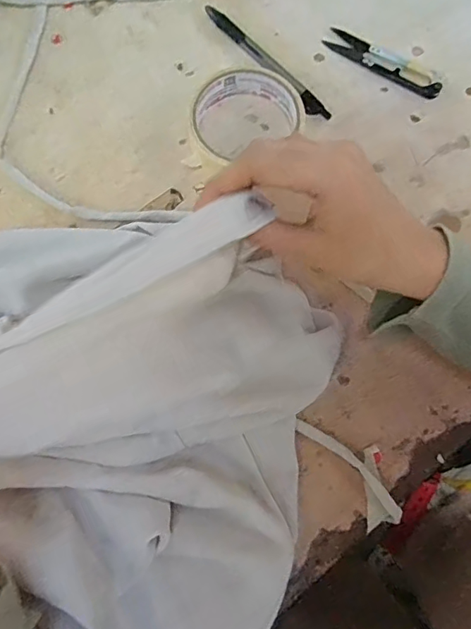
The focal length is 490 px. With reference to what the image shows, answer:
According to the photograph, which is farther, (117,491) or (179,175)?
(179,175)

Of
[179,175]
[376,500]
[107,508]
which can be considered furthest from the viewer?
[179,175]

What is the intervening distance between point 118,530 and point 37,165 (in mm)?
274

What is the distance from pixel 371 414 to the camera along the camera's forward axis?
1.116ft

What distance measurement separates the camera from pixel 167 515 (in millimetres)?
302

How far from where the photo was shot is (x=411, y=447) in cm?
33.4

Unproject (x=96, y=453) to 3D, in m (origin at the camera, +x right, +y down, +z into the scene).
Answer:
(-0.084, 0.083, 0.292)

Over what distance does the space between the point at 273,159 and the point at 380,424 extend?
200mm

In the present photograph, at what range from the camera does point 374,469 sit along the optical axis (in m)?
0.330

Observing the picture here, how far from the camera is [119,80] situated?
40.3 centimetres

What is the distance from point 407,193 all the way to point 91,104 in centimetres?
26.4

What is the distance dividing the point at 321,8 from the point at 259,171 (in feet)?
0.877

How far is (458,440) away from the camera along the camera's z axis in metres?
0.337

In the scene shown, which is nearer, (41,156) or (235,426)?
(235,426)

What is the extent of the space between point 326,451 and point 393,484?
50 millimetres

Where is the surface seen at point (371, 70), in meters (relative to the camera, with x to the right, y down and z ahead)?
(0.112, -0.200, 0.398)

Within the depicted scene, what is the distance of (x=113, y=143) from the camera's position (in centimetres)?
39.3

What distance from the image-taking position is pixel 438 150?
38.7 cm

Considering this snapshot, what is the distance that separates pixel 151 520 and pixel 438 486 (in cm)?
30.9

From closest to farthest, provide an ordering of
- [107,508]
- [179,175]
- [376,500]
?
[107,508], [376,500], [179,175]

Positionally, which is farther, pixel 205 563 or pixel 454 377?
pixel 454 377

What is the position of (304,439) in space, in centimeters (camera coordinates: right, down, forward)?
(4.7, 8.6, 33.4)

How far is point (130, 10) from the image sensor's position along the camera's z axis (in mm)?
416
